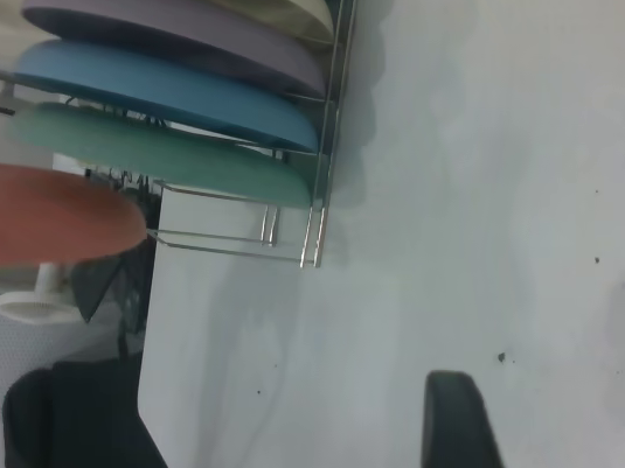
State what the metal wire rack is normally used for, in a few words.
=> Holding dishes upright
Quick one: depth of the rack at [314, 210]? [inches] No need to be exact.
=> 19 inches.
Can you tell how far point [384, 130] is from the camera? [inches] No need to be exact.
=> 17 inches.
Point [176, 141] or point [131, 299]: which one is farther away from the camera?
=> Point [131, 299].
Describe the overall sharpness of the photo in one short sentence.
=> The photo is somewhat soft and slightly blurry.
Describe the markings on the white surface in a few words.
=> Scattered small dark specks
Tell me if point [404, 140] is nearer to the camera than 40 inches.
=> Yes.
